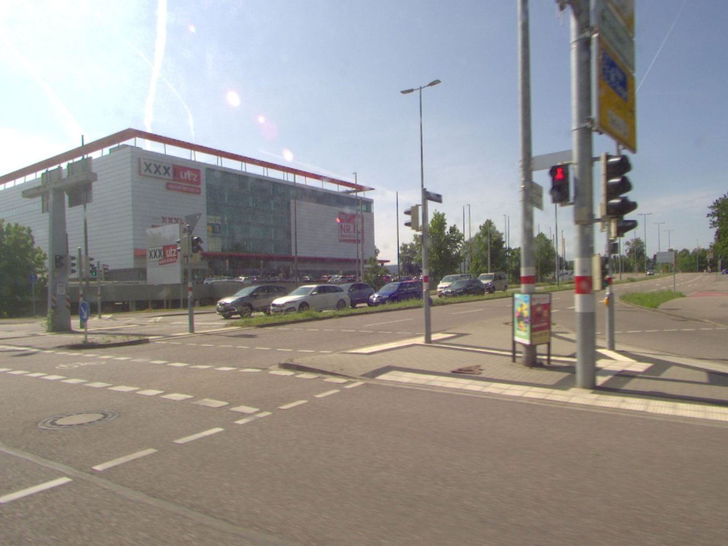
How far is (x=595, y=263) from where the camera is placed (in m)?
6.76

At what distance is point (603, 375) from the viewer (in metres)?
7.83

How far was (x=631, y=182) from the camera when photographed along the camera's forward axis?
6370 millimetres

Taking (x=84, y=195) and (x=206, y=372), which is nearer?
(x=206, y=372)

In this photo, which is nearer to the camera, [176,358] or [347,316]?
[176,358]

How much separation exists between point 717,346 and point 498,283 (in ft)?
120

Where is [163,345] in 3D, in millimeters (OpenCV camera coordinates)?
(-5338, 1879, 13349)

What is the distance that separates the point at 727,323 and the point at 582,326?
16.8 ft

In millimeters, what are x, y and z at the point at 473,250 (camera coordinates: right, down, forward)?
(17734, -3484, 77887)

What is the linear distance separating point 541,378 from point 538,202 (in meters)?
3.31

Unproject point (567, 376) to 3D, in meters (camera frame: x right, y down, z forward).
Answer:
(3.26, 1.59, 7.63)

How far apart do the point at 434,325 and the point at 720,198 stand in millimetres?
79883

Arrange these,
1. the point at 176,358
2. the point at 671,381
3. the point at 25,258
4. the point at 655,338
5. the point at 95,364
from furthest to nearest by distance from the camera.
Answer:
1. the point at 25,258
2. the point at 655,338
3. the point at 176,358
4. the point at 95,364
5. the point at 671,381

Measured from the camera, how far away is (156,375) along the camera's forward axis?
8620 mm

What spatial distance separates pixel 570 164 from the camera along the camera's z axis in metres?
7.08

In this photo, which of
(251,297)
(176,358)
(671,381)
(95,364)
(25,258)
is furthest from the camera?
(25,258)

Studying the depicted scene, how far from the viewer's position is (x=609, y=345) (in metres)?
11.3

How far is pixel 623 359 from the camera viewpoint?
9260 millimetres

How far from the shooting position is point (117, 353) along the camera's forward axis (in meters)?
11.9

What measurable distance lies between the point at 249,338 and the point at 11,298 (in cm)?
3700

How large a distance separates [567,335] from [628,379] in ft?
19.0

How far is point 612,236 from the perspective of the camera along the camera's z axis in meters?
10.2

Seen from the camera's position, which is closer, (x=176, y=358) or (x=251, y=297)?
(x=176, y=358)
